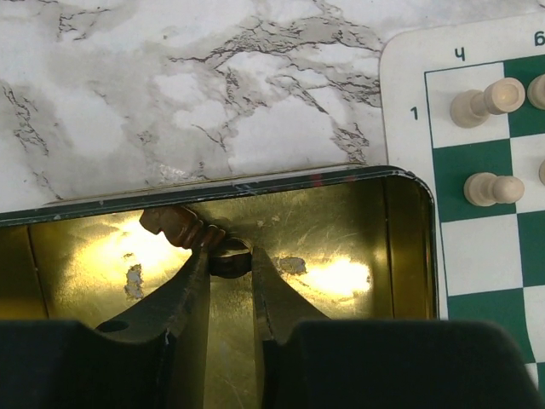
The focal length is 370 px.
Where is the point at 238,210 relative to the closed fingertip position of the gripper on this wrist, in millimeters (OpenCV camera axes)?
(0, -18, 36)

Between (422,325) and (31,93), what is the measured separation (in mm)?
220

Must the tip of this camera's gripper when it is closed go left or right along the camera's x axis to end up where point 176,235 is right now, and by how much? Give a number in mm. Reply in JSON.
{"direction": "left", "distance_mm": 27}

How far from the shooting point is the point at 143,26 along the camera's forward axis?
0.186 m

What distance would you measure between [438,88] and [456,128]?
2.1 cm

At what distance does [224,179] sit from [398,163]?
0.285ft

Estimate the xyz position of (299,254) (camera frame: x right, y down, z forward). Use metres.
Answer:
(0.013, 0.025, 0.186)

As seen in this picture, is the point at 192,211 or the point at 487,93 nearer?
the point at 487,93

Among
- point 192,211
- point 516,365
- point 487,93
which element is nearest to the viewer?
point 516,365

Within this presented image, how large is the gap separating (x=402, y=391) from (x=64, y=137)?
20.5cm

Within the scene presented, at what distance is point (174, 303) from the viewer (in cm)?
8.7

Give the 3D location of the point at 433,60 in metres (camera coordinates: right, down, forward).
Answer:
(0.078, -0.070, 0.185)

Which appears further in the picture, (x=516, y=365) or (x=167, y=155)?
(x=167, y=155)

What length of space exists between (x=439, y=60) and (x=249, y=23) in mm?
95

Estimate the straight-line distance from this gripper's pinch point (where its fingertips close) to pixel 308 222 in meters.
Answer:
0.052

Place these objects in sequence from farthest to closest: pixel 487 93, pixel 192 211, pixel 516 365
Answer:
1. pixel 192 211
2. pixel 487 93
3. pixel 516 365

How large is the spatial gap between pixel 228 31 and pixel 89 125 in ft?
0.285

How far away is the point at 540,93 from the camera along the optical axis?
7.00 inches

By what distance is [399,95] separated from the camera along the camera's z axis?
7.30 inches

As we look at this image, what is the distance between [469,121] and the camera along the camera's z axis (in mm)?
180

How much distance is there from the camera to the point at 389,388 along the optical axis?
1.22 inches

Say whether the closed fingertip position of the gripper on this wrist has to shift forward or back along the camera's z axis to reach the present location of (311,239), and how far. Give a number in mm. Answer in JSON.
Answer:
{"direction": "forward", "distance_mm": 37}

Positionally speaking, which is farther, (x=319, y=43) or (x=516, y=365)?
(x=319, y=43)

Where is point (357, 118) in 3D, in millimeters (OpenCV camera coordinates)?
(42, -43, 187)

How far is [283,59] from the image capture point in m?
0.186

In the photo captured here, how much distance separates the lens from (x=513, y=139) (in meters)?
0.186

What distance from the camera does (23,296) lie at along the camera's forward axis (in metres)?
0.170
